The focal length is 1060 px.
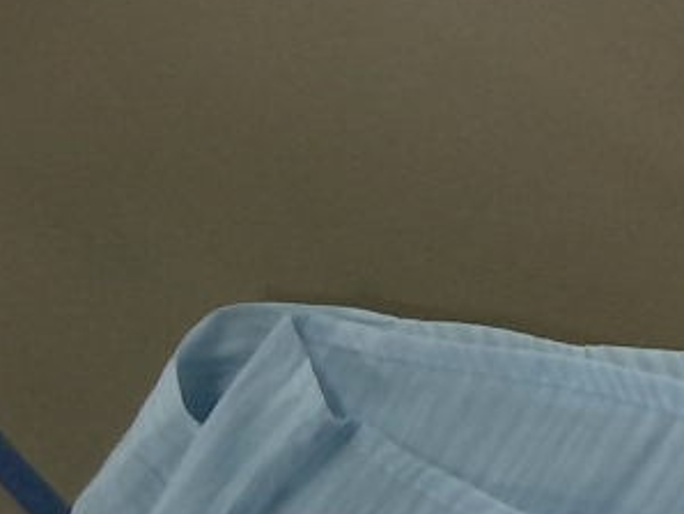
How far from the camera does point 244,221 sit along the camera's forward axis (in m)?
0.283

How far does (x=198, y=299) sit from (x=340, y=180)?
0.165ft

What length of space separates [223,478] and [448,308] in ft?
0.237

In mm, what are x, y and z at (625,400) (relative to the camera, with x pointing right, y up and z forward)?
(65, -33, 242)

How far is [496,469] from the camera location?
10.05 inches

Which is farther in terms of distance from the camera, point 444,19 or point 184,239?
point 184,239

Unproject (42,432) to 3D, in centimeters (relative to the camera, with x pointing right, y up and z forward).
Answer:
(-8.1, -4.7, 30.5)

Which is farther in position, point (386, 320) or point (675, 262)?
point (386, 320)

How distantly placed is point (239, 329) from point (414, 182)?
0.198 feet

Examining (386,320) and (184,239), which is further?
(184,239)

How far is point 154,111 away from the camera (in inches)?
11.58

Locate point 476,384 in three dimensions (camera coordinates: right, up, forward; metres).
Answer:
(0.032, -0.031, 0.257)

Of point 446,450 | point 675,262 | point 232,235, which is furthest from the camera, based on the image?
point 232,235

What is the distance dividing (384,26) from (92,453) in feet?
0.454

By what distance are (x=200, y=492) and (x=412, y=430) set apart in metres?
0.057

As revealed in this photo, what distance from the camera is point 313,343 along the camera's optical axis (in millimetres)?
275

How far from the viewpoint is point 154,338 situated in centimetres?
29.2

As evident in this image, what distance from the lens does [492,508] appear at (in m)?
0.256

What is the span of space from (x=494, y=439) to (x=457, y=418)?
10 mm

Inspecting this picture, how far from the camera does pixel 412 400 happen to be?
26.4cm

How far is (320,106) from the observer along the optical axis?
27.4 cm

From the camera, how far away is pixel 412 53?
265 millimetres

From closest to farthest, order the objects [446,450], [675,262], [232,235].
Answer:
[675,262], [446,450], [232,235]
